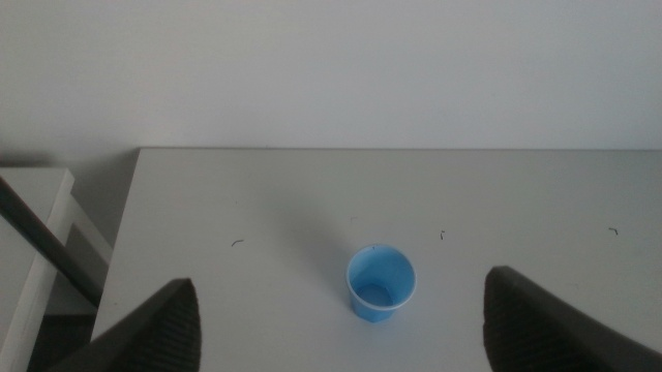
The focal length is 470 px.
Query: In the camera frame (x right, y down, z forward), what are the coordinates of the dark bar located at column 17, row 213 if the origin is placed at the point where the gripper's fingertips meet? Use cm.
Result: (-26.6, -0.8, 26.7)
Query: Please report the offset of the cup from the fingertips as a signed x, y, z triple in cm along the camera axes x right, y down, z forward.
Result: (4.5, 7.2, 40.1)
